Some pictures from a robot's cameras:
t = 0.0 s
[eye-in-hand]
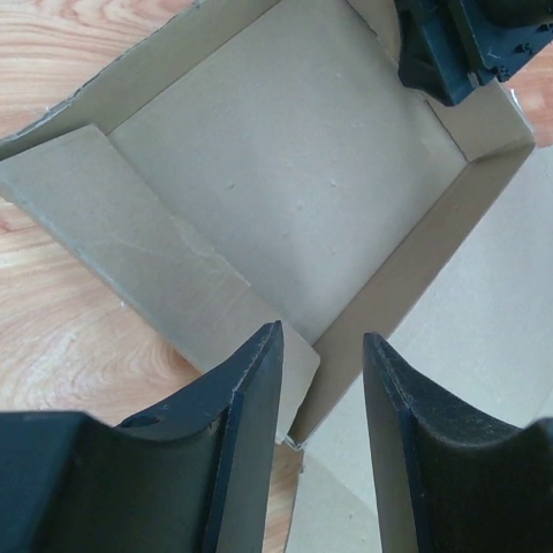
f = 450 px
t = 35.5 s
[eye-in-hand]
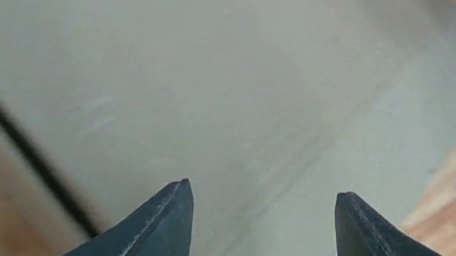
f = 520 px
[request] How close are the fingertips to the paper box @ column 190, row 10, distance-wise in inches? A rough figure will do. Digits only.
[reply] 5
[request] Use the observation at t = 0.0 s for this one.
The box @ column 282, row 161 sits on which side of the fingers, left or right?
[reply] left
